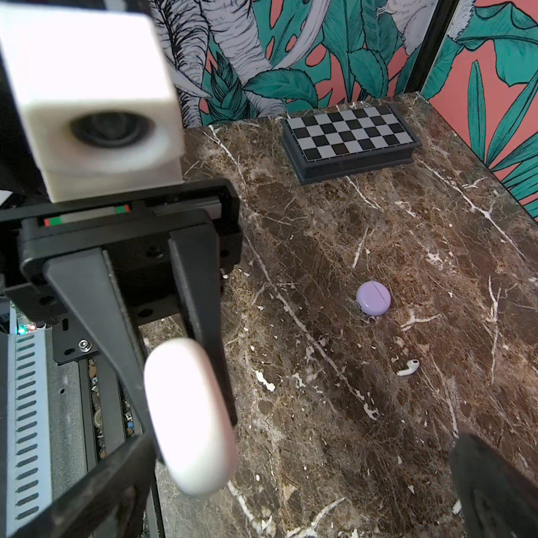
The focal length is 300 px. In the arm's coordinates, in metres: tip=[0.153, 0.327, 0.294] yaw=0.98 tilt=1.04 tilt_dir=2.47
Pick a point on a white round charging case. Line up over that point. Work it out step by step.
White round charging case: at (191, 415)
Where the gripper would land: (266, 474)
Error right in the picture ≈ -0.033 m
Error up in the picture ≈ 0.008 m
Picture right, in the arm's axes = (cos(yaw), sin(yaw)) = (cos(0.98), sin(0.98)) = (0.557, 0.830)
Picture up, in the arm's axes = (-sin(yaw), cos(yaw)) = (-0.830, 0.557)
Move = error right · picture right + error up · picture up = -0.033 · (0.557, 0.830) + 0.008 · (-0.830, 0.557) = (-0.025, -0.023) m
Target = tip + move = (0.153, 0.327) + (-0.025, -0.023) = (0.128, 0.304) m
Length of the move = √((-0.025)² + (-0.023)²) = 0.034 m
Lined up before the move (within 0.02 m)? 0.034 ≥ 0.02, so no
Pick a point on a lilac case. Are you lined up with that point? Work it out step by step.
Lilac case: at (373, 299)
Where the gripper would land: (266, 474)
Error right in the picture ≈ 0.141 m
Error up in the picture ≈ 0.198 m
Picture right, in the arm's axes = (cos(yaw), sin(yaw)) = (cos(0.98), sin(0.98)) = (0.557, 0.830)
Picture up, in the arm's axes = (-sin(yaw), cos(yaw)) = (-0.830, 0.557)
Move = error right · picture right + error up · picture up = 0.141 · (0.557, 0.830) + 0.198 · (-0.830, 0.557) = (-0.086, 0.227) m
Target = tip + move = (0.153, 0.327) + (-0.086, 0.227) = (0.067, 0.554) m
Length of the move = √((-0.086)² + 0.227²) = 0.243 m
Lined up (within 0.02 m)? 0.243 ≥ 0.02, so no
